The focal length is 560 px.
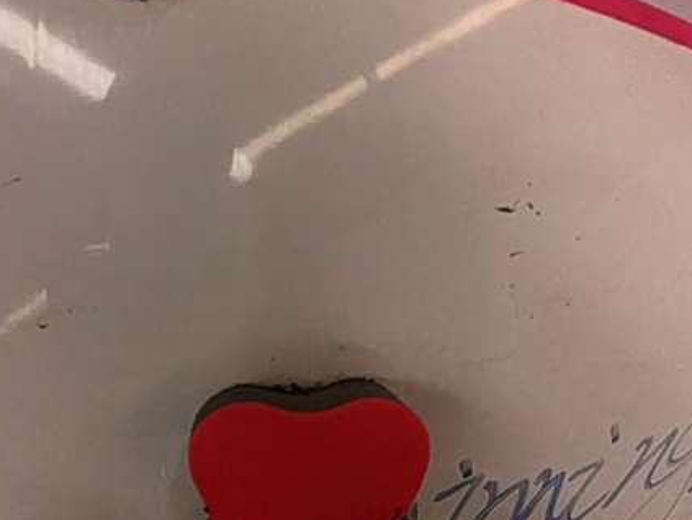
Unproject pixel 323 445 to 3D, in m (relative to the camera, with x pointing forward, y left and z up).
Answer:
(0.082, 0.003, -0.028)

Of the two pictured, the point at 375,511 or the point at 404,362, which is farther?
the point at 404,362

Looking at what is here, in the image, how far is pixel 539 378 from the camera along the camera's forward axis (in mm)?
118

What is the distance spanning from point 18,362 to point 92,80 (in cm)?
5.0

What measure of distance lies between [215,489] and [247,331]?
0.03 meters

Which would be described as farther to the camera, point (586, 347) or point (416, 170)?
point (586, 347)

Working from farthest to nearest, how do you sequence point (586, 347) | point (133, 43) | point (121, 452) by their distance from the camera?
point (586, 347) → point (121, 452) → point (133, 43)

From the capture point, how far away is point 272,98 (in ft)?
0.28

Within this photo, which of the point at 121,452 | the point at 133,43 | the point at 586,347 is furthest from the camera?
the point at 586,347

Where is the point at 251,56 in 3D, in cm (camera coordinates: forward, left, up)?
(8.1, 1.4, 3.1)

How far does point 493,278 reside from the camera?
106 mm

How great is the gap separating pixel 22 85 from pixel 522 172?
88mm

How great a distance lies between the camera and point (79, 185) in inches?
3.13

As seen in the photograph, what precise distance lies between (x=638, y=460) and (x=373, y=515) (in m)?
0.10

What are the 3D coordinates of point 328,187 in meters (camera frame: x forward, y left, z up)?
(0.091, 0.003, 0.012)

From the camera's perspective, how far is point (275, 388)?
9.9 cm

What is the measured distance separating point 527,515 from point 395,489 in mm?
72

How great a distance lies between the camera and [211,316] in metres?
0.09

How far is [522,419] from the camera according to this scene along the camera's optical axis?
120 mm

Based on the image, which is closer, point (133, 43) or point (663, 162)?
point (133, 43)

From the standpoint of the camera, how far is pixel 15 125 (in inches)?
2.90

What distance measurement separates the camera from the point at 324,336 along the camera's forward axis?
9.9 cm

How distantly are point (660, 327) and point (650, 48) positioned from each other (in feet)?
0.22
